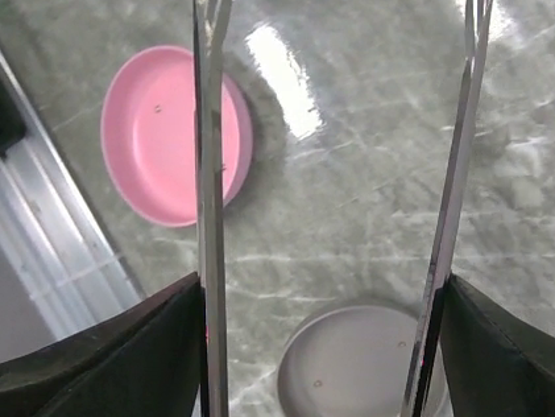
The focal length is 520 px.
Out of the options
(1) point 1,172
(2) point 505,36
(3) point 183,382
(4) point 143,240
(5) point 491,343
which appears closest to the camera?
(5) point 491,343

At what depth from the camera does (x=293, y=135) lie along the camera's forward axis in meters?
0.341

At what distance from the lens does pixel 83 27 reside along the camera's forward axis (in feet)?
1.234

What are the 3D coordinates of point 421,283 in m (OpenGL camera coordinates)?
(0.095, -0.049, -0.333)

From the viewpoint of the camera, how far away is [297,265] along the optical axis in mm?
360

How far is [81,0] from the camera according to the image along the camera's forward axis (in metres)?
0.372

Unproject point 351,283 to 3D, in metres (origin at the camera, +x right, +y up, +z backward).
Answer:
(0.050, -0.051, -0.349)

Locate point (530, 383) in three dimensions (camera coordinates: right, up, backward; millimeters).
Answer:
(36, -25, -69)

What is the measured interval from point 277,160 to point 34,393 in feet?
0.943

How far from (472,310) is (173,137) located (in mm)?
290

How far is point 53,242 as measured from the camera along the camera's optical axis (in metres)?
0.421

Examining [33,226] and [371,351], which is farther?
[33,226]

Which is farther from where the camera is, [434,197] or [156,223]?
[156,223]

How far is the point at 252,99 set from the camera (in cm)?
34.6

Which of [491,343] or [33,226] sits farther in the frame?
[33,226]

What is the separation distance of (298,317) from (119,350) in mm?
285

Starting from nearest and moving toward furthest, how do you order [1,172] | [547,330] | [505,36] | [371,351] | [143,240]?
[505,36] < [547,330] < [371,351] < [143,240] < [1,172]

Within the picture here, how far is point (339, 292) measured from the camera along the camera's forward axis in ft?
1.160

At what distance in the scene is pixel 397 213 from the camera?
32.9cm

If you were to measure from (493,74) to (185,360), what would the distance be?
25.2cm

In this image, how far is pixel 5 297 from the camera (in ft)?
1.481

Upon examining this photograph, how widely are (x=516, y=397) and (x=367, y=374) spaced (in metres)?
0.298

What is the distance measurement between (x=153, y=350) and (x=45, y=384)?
3.3 centimetres
